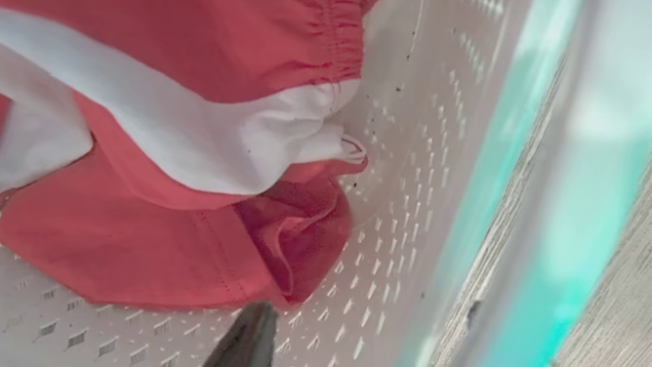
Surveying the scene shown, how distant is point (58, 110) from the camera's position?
0.552ft

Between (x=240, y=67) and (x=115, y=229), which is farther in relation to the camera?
(x=115, y=229)

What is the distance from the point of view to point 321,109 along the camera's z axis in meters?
0.178

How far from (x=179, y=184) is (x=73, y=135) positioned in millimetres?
52

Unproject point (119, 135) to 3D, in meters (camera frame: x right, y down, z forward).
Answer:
(-0.059, -0.013, 0.142)

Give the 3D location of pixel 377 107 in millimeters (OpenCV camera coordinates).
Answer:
(20, -30, 194)

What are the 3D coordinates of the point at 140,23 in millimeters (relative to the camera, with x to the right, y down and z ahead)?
(-50, -43, 138)

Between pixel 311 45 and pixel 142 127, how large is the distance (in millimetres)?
61

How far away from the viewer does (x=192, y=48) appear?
14.9cm

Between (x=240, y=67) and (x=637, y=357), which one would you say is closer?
(x=240, y=67)

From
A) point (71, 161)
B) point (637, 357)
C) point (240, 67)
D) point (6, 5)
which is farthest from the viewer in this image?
point (637, 357)

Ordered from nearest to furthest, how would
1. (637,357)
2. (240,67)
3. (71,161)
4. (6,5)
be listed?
(6,5), (240,67), (71,161), (637,357)

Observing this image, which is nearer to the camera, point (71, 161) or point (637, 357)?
point (71, 161)

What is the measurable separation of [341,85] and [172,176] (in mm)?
66

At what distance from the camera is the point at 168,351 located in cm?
18.0

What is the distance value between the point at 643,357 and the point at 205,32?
0.251 m

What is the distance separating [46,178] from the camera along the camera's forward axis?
187mm

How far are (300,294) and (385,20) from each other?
0.109 meters

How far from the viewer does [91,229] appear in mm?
189

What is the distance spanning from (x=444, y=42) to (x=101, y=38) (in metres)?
0.106

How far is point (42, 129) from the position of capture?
183 mm

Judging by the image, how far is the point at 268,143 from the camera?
0.167 metres

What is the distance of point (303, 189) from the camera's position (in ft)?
0.642
